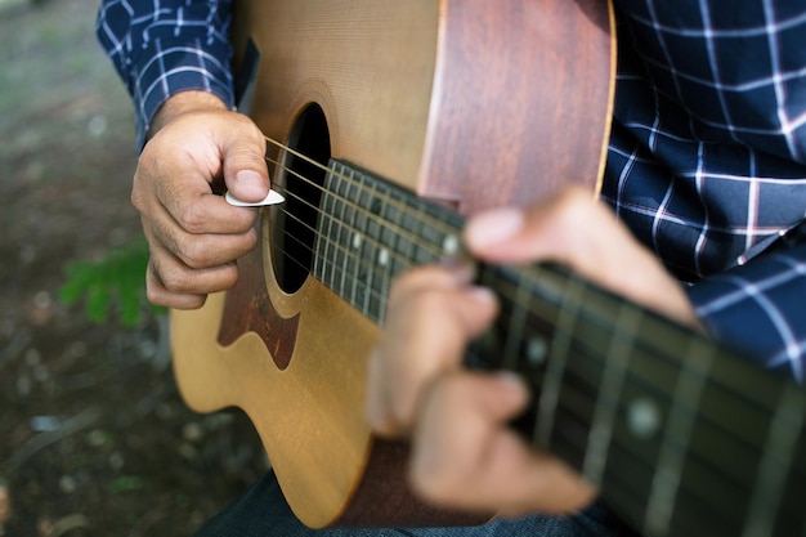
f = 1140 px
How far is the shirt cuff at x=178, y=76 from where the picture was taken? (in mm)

About 627 mm

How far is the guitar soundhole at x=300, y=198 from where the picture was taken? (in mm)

About 518 mm

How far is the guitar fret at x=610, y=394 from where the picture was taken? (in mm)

About 341 mm

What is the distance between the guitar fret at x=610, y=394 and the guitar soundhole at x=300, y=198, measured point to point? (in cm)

About 21.9 cm

